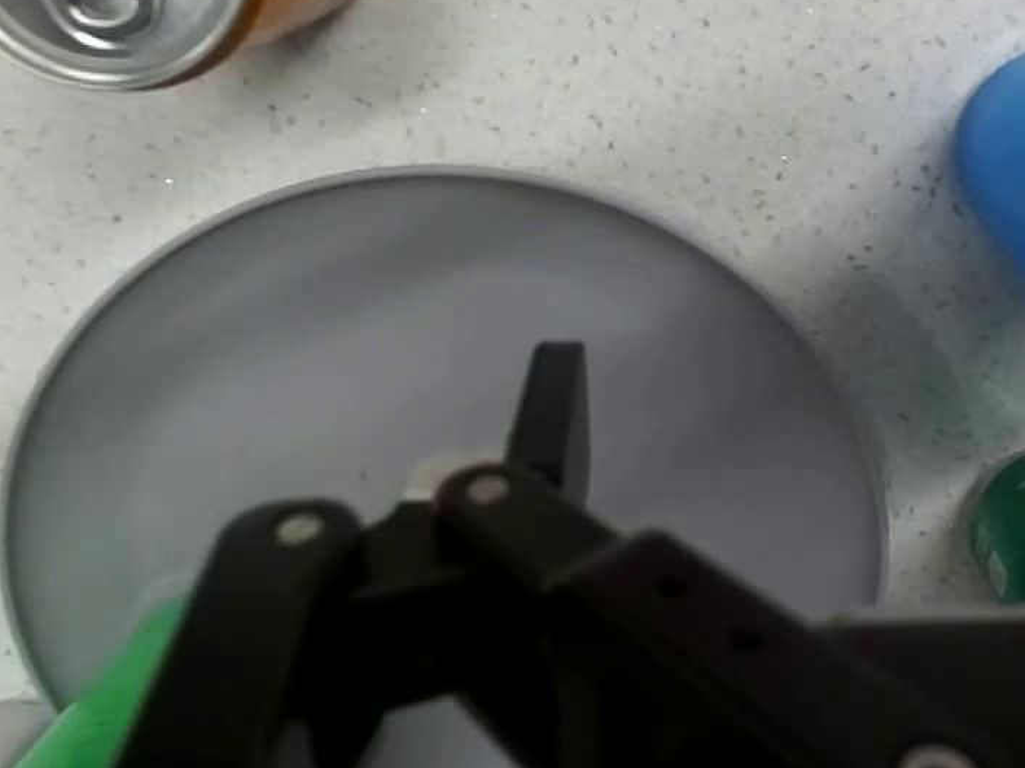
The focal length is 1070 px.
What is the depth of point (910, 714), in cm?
7.6
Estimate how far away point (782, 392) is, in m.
0.32
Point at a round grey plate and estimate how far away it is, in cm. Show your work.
Pixel: (296, 360)
Edge pixels: (8, 461), (824, 369)
Size in the image = √((824 - 8)² + (461 - 369)²) = 821 px
Physical size ≈ 23.7 cm
Distance = focal length × physical size / size in the image = 1070 × 23.7 / 821 = 30.9 cm
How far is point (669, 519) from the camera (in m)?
0.33
